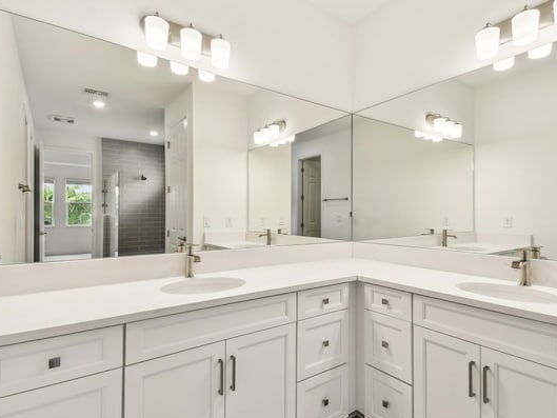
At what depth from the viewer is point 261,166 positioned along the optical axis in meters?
2.12

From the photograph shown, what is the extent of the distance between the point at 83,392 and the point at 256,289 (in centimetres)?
69

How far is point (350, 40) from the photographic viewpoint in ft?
8.36

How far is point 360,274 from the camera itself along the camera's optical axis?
174cm

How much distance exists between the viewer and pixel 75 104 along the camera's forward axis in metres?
1.49

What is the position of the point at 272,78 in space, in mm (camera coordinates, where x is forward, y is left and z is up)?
(2113, 40, 905)

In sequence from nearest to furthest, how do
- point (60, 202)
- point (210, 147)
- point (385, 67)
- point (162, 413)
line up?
point (162, 413), point (60, 202), point (210, 147), point (385, 67)

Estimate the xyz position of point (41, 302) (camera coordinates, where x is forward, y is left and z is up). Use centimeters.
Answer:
(120, 90, -36)

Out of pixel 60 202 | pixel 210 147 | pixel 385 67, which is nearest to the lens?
pixel 60 202

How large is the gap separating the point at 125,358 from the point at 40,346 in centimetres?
25

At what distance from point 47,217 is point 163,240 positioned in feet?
1.69

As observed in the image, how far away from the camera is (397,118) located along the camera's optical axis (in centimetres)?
223

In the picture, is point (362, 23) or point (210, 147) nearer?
point (210, 147)

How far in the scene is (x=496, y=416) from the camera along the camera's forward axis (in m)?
1.16

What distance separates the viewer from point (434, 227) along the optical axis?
6.52ft

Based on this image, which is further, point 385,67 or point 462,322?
point 385,67

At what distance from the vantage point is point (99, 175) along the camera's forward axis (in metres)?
1.54

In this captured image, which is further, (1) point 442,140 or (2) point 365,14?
(2) point 365,14

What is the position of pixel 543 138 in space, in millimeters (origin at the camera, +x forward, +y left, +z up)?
(1466, -1316, 350)

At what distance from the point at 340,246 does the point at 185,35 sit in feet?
5.81

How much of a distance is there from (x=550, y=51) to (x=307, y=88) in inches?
55.3

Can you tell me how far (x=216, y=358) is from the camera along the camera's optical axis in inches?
49.1

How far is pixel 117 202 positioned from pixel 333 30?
2.07m
